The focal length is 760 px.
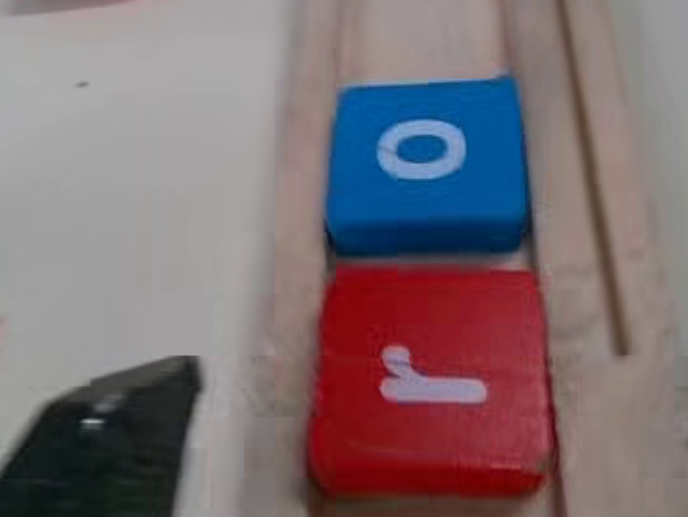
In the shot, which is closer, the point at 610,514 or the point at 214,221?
the point at 610,514

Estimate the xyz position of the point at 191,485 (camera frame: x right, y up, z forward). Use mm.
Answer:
(-20, -30, 99)

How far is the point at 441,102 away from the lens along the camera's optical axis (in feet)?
0.405

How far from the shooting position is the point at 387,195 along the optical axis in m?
0.113

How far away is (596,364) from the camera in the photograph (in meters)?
0.098

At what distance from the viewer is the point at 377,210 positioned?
0.368 ft

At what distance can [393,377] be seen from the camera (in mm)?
94

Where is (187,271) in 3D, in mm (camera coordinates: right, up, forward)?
(-24, -2, 120)

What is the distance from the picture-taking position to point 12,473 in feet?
0.226

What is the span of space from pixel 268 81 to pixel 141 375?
0.075 meters

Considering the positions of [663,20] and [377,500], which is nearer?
[377,500]

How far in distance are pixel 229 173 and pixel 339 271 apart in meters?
0.036

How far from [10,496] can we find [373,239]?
0.062 metres

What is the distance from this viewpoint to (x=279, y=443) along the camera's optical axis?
0.318ft

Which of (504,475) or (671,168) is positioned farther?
(671,168)

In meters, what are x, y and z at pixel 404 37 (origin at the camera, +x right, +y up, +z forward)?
(0.012, 0.041, 0.146)

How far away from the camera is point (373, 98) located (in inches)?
4.96

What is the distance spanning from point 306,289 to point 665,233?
0.055 meters

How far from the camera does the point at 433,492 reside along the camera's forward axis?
0.088 metres

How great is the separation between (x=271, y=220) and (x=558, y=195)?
0.148ft

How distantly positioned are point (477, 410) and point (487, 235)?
1.20 inches
